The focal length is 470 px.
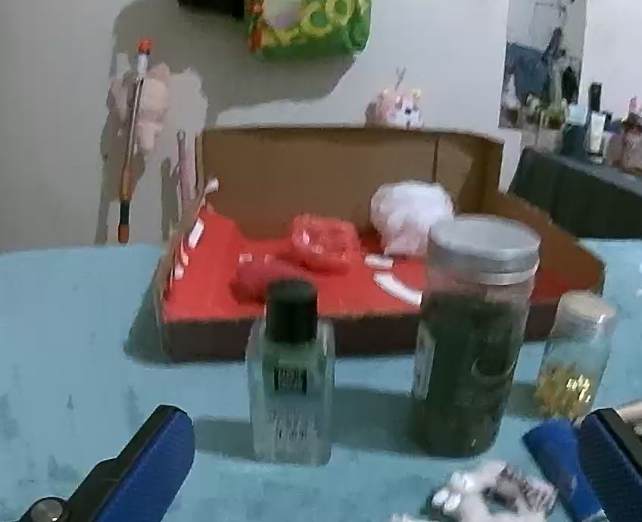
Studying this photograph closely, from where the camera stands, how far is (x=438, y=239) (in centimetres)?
21.5

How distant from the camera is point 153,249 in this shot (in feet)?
1.793

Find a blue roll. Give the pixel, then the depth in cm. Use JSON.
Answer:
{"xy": [561, 468], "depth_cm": 21.3}

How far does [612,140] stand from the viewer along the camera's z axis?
121.7cm

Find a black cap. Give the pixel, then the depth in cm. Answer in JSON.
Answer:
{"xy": [291, 310], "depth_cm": 20.9}

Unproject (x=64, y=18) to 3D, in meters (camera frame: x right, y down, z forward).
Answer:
(-0.799, -0.727, 1.124)

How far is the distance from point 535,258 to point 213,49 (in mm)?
1243

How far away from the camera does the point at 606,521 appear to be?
0.599ft

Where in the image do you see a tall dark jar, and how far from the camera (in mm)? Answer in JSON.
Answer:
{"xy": [475, 337], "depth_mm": 214}

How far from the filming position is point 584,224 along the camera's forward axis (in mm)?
1049

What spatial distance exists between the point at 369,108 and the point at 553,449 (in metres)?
1.217

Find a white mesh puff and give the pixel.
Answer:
[409,207]

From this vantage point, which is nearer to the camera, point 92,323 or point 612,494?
point 612,494

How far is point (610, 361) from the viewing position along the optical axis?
325 millimetres

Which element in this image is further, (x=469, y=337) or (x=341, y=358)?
(x=341, y=358)

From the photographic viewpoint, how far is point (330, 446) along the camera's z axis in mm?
241

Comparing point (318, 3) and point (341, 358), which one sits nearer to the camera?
point (341, 358)

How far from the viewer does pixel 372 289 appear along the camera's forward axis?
43.9 centimetres

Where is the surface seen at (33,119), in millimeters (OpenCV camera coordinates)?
(-919, -445, 1227)

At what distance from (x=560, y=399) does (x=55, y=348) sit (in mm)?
382

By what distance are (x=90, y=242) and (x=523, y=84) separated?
1465 mm
